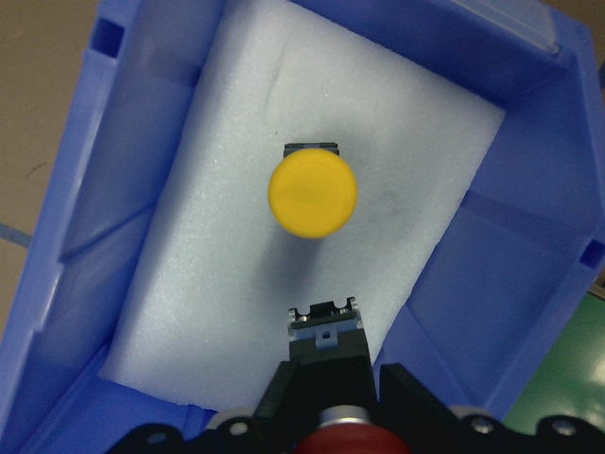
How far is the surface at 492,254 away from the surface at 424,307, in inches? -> I get 2.3 in.
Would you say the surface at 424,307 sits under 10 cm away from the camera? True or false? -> false
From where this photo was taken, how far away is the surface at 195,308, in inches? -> 10.7 in or so.
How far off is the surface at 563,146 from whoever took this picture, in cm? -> Maybe 19.7 cm.
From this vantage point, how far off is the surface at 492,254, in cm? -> Close to 22.4 cm.
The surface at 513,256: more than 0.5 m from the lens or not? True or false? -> false
